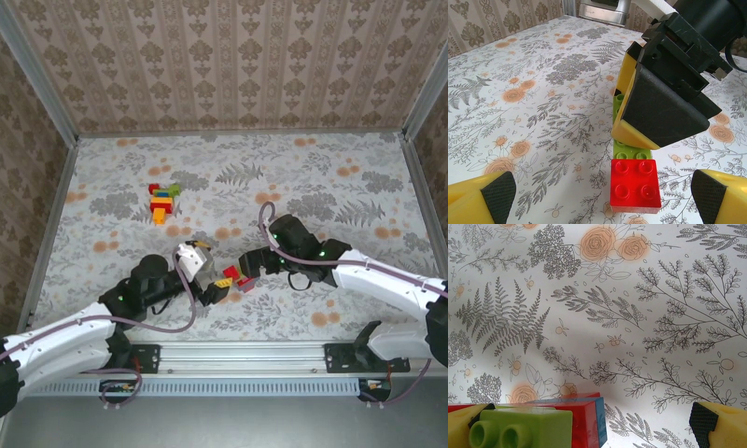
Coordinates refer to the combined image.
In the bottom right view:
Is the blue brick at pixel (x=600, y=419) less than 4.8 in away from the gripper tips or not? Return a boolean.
True
